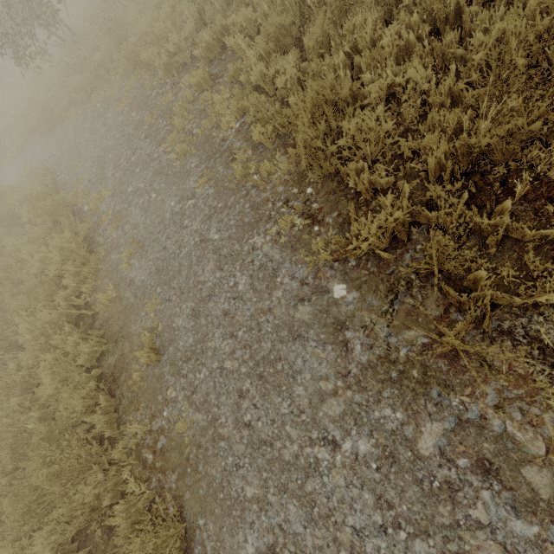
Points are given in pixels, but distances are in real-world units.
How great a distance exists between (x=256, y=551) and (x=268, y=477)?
0.58 m

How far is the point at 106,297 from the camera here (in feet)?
16.3

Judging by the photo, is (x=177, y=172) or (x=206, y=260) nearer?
(x=206, y=260)

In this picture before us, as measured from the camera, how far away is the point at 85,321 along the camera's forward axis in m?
5.17

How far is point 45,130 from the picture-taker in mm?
11812

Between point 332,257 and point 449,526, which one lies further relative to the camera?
point 332,257

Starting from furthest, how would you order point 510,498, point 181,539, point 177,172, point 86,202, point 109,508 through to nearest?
point 86,202 → point 177,172 → point 109,508 → point 181,539 → point 510,498

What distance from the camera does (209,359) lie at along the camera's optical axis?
343 centimetres

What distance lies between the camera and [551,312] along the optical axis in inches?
80.0

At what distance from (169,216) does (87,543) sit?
4637 mm

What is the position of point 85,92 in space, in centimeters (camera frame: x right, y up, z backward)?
(-752, 725, -1086)

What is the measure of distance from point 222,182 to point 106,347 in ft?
10.9

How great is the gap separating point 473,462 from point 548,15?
3.98 meters

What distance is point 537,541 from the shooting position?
5.61 ft

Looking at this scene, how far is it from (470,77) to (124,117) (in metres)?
8.37

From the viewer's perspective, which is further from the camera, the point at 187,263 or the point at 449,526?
the point at 187,263

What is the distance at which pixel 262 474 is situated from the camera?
2654 millimetres

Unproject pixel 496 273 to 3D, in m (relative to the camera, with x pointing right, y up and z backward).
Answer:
(1.81, 0.03, -2.28)

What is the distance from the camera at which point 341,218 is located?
3184 millimetres

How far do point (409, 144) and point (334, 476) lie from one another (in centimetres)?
331

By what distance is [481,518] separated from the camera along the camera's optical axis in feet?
6.10

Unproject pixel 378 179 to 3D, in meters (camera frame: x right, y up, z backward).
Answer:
(1.07, 1.02, -2.91)

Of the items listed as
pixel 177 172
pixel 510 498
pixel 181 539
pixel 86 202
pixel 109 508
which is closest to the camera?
pixel 510 498
